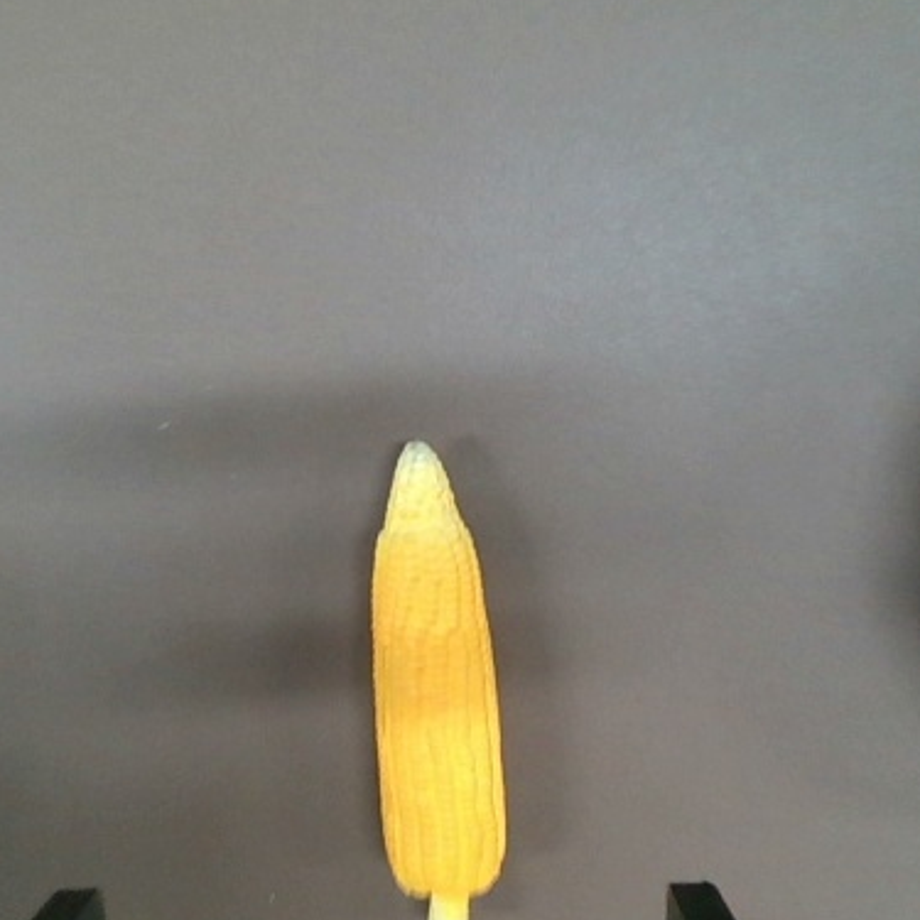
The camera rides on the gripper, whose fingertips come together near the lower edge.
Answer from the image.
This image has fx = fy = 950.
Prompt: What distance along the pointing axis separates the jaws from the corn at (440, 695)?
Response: 18.7 cm

